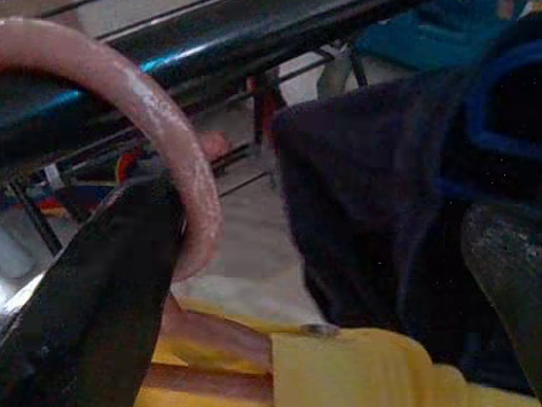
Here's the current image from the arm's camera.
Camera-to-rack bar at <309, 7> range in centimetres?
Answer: 12.0 centimetres
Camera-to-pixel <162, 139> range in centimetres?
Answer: 7.5 centimetres
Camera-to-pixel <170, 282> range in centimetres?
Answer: 9.3 centimetres
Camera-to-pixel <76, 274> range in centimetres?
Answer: 6.9 centimetres
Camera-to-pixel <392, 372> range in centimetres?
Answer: 12.1 centimetres
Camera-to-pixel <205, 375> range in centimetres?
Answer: 12.7 centimetres
